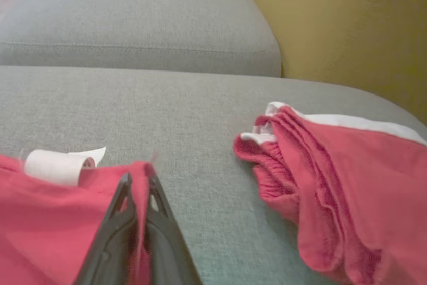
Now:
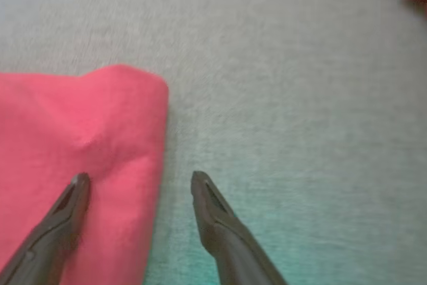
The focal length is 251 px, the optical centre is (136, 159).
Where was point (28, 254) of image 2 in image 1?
on the gripper
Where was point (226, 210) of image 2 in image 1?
on the gripper
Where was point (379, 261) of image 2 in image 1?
out of view
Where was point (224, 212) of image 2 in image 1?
on the gripper
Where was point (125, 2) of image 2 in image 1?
out of view
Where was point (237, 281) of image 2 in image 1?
on the gripper
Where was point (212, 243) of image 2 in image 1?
on the gripper
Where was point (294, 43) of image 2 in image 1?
hidden
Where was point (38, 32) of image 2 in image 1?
out of view
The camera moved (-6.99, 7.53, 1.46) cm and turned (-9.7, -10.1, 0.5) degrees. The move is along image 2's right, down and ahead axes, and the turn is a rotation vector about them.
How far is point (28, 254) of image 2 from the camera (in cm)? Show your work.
In image 1: it moves with the camera, so can't triangulate
Depth by eye ≈ 6.9 cm
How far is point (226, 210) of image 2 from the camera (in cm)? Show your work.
In image 1: it moves with the camera, so can't triangulate
Depth by eye ≈ 8.6 cm
